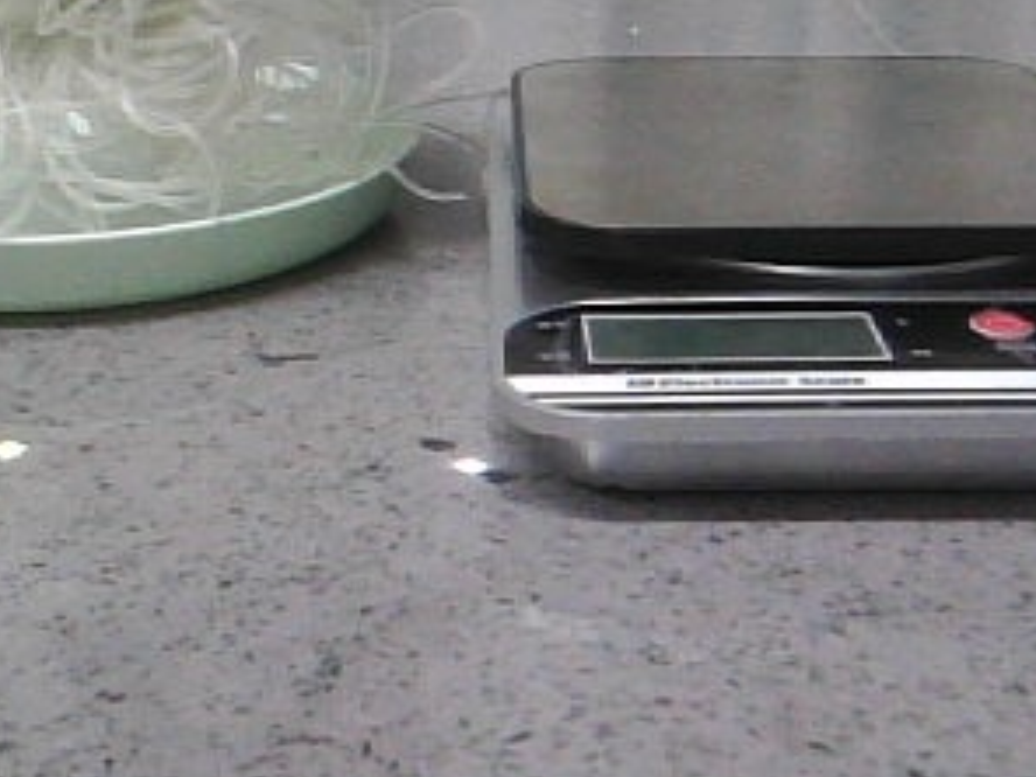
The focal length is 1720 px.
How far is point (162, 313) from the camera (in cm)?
38.4
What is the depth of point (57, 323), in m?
0.377
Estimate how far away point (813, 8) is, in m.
0.768
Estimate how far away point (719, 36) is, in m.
0.846
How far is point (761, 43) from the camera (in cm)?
83.3
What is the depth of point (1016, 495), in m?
0.299
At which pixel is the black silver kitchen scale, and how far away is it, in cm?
(817, 267), 34.0 cm
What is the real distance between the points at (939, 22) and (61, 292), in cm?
56.0
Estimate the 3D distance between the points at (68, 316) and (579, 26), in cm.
43.8
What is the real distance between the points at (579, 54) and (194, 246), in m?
0.426
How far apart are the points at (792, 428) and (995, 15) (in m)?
0.603
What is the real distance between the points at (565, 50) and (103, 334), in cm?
43.7
